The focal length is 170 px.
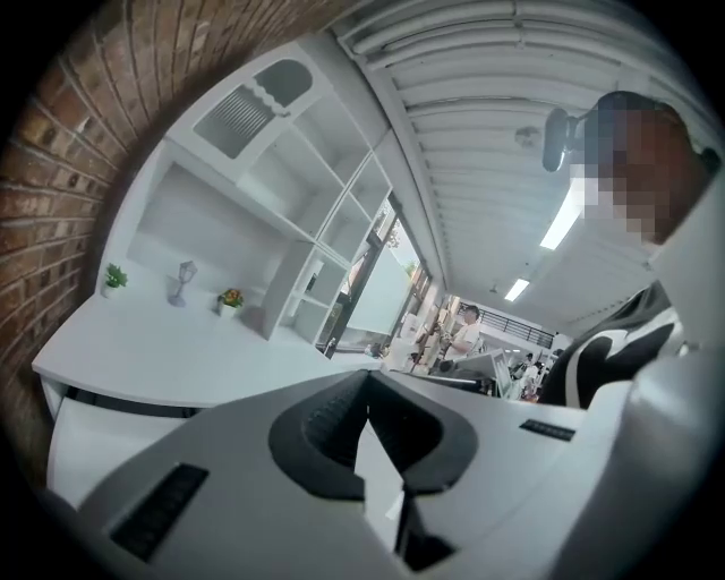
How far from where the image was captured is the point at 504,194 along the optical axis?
4.992 feet

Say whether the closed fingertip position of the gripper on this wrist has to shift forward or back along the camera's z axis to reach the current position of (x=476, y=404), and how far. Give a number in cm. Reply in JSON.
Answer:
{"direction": "back", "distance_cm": 5.3}

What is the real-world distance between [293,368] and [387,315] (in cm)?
245.5

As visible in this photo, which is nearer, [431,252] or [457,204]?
[457,204]

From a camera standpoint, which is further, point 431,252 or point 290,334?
point 431,252

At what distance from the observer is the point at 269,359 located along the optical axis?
0.564 m

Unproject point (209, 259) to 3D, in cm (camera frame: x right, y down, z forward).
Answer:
(-74.0, -13.8, 64.1)

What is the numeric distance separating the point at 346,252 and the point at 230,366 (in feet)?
2.695

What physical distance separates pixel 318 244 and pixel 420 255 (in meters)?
2.955

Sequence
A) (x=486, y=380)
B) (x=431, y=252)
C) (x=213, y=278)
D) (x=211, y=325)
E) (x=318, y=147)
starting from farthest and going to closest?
(x=431, y=252) > (x=318, y=147) > (x=213, y=278) > (x=211, y=325) > (x=486, y=380)

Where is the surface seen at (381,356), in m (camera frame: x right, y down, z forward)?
(0.281, 1.158, 2.808)

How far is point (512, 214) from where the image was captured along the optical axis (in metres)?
1.702

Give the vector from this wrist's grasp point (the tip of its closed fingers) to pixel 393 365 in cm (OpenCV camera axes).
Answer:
(44.6, 115.4, 243.1)

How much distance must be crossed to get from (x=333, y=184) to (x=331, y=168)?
278mm

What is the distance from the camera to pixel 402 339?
8.810 ft

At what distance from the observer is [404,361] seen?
2.524m

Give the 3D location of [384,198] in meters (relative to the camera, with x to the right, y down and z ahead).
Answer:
(0.130, -0.592, 1.041)

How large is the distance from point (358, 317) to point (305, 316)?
128.3 centimetres

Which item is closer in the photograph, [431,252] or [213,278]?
[213,278]

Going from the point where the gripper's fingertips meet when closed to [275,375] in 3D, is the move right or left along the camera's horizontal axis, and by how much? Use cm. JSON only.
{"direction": "left", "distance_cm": 30.2}

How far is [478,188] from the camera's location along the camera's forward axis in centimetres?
166.6

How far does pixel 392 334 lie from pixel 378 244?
1970 mm

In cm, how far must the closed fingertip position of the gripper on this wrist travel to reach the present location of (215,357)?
55.6

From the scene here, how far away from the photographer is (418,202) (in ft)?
6.774

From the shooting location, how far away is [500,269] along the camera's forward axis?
113.37 inches

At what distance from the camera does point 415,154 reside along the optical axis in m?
1.487

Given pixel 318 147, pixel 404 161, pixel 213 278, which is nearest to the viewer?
pixel 213 278
